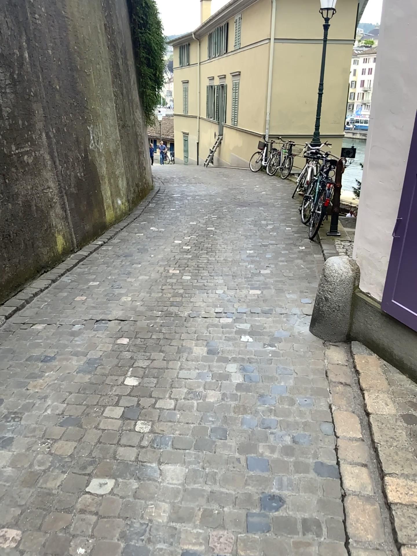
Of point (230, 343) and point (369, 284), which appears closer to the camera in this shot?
point (369, 284)

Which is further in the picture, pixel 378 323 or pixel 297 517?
pixel 378 323

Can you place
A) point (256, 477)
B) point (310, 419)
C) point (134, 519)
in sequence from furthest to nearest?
point (310, 419), point (256, 477), point (134, 519)

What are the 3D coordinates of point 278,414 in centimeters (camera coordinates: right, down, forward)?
(37, 74, 240)

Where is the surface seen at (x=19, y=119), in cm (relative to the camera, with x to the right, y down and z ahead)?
(-169, -137, 415)

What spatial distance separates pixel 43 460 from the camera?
6.82ft

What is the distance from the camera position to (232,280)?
14.4ft

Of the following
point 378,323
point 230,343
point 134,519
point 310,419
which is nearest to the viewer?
point 134,519

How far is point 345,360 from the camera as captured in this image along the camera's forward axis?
2920mm

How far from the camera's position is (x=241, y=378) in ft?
9.00

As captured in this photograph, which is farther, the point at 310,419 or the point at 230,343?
the point at 230,343

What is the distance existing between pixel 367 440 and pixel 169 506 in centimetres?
97

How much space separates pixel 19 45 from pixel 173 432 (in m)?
3.78

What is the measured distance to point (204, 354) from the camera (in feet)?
9.93

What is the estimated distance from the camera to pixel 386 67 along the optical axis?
261cm

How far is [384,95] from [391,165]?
405 mm

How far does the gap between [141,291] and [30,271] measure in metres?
1.07

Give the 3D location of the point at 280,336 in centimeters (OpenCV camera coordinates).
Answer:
(51, 45, 325)

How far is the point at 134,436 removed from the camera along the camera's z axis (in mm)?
2240

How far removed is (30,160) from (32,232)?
2.19 ft

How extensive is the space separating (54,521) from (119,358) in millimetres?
1275

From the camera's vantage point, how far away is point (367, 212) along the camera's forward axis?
2.85 metres

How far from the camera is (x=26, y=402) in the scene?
2514 millimetres
